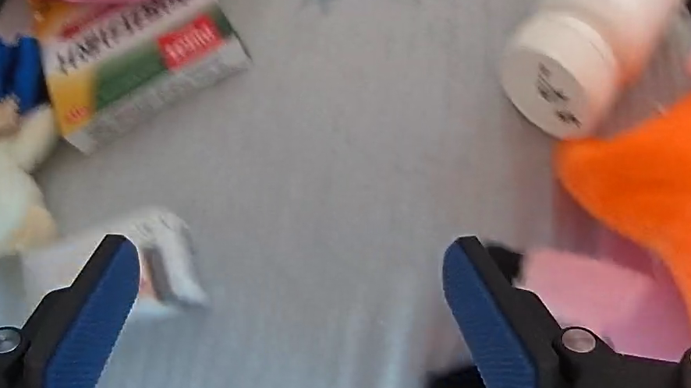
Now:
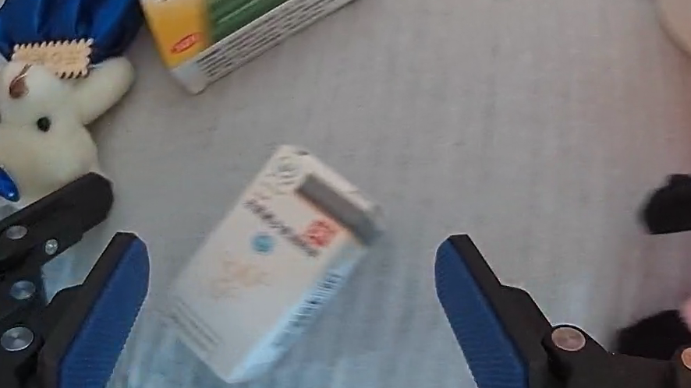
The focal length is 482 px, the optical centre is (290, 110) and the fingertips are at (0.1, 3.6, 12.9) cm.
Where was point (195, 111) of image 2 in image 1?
[86, 172]
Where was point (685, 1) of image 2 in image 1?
[524, 80]
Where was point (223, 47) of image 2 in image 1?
[106, 118]
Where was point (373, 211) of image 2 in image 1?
[218, 263]
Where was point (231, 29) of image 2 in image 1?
[112, 104]
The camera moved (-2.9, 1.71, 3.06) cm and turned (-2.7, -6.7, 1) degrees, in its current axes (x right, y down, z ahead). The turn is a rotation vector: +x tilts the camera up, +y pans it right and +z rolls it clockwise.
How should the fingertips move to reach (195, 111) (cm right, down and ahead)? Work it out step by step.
Same point in image 1: (86, 172)
Lens distortion: too large to triangulate
Estimated depth ~ 17.0 cm
Right of the camera = (x - centre x) * depth / focal length = (195 - 290) * 17.0 / 482 = -3.4 cm
Down from the camera = (y - centre y) * depth / focal length = (111 - 110) * 17.0 / 482 = 0.0 cm
From the fingertips = (right, down, depth) - fingertips = (-3.4, 0.0, 17.0) - (0.1, 3.6, 12.9) = (-3.5, -3.6, 4.1) cm
Would the fingertips close on that exact spot? no
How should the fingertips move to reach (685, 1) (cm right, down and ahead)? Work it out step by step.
Same point in image 1: (524, 80)
Lens distortion: too large to triangulate
Estimated depth ~ 11.7 cm
Right of the camera ~ 13.1 cm
Down from the camera ~ -3.6 cm
From the fingertips = (right, down, depth) - fingertips = (13.1, -3.6, 11.7) - (0.1, 3.6, 12.9) = (13.0, -7.2, -1.2) cm
Would the fingertips close on that exact spot? no
